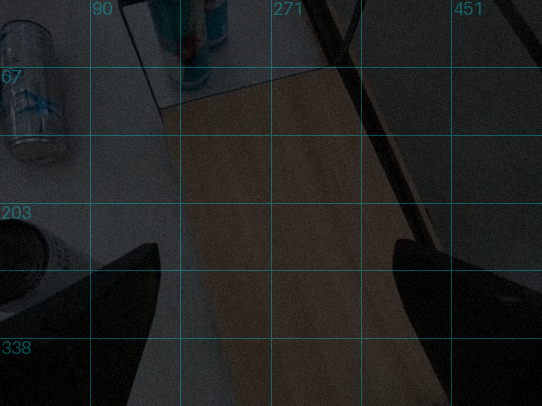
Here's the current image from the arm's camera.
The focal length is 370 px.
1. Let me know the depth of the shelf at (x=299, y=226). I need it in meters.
~0.346 m
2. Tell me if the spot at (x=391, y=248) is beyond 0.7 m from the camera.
no
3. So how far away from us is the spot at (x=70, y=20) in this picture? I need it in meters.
~0.463 m
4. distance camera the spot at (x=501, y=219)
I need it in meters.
~1.332 m
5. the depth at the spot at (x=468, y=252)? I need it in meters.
~1.284 m
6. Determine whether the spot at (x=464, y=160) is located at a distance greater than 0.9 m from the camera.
yes
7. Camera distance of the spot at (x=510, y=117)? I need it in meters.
~1.471 m
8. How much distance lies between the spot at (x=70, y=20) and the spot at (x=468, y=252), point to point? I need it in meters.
~1.303 m
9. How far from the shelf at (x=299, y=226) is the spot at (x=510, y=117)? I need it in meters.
~1.476 m
